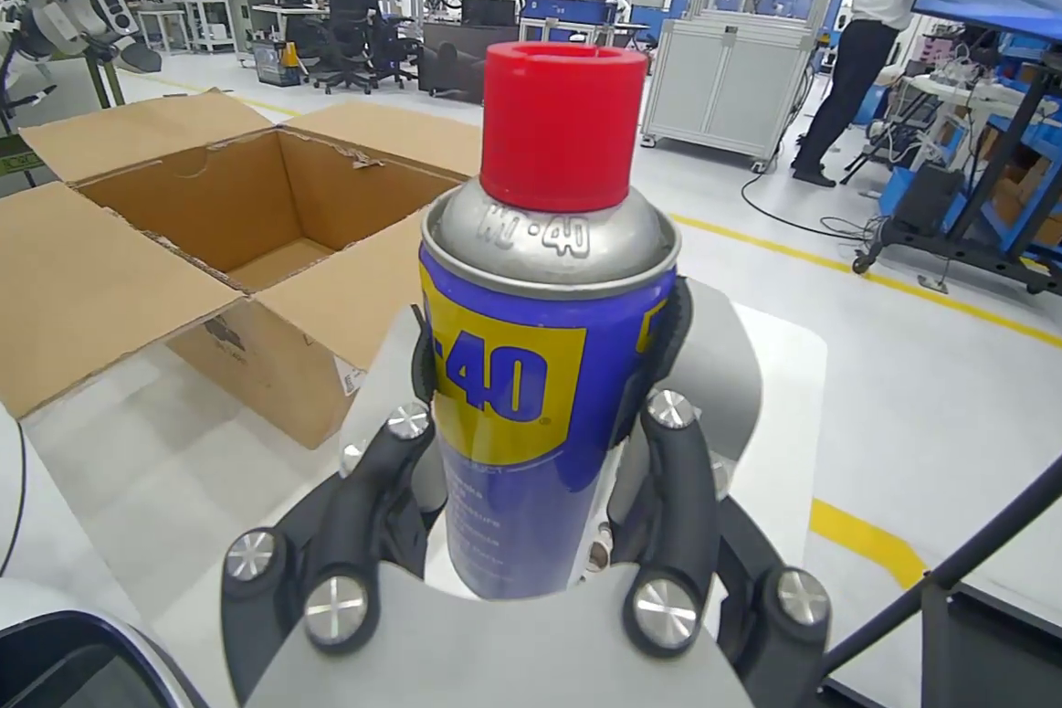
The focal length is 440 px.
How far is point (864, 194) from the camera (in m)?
2.847
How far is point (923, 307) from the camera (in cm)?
177.3
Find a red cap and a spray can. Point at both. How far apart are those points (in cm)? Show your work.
Red cap: at (561, 115), depth: about 8.0 cm
Spray can: at (549, 269), depth: about 8.5 cm
Difference in the image plane: about 2.8 cm
Depth difference = 8.5 - 8.0 = 0.5 cm
Distance = sqrt(difference in the image plane^2 + depth difference^2) = sqrt(2.8^2 + 0.5^2) = 2.8 cm
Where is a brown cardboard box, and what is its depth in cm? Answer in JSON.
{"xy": [253, 246], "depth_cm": 55.4}
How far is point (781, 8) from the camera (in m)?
2.969
